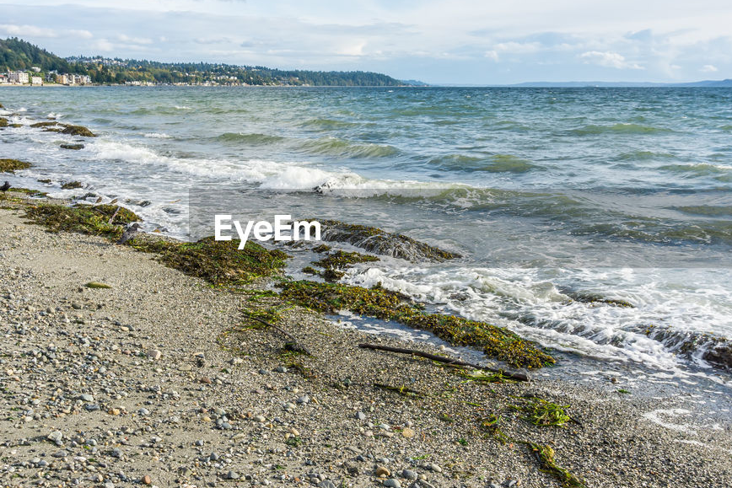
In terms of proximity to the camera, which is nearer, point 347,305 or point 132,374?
point 132,374

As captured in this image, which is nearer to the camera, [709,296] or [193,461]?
[193,461]

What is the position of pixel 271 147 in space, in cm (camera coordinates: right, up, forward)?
(-536, 543, 3079)

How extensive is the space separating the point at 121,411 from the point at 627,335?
6.64 m

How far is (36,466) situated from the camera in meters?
4.42

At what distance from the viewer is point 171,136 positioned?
3583 cm

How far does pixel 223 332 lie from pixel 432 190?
11753 millimetres

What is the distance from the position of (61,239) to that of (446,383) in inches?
358

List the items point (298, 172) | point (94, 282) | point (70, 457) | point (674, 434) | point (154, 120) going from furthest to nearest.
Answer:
point (154, 120) > point (298, 172) > point (94, 282) > point (674, 434) > point (70, 457)

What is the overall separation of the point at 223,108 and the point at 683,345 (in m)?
61.7

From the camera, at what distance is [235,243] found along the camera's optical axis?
39.1 ft

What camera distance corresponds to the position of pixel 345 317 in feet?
28.3

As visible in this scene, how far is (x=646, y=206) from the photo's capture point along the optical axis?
54.1ft

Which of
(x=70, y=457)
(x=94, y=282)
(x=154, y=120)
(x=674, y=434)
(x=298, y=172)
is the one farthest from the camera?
(x=154, y=120)

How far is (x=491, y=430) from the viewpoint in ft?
18.8

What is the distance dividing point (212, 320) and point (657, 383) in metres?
5.92

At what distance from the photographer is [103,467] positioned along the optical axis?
452 cm

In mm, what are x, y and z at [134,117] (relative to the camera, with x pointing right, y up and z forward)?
(-21942, 12007, 51344)

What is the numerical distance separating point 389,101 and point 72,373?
76675mm

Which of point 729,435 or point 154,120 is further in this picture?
point 154,120

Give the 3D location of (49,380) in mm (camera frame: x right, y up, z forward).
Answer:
(-3352, -1440, 5793)

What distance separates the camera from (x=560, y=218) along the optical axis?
1505 centimetres

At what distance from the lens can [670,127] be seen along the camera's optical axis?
38131 millimetres
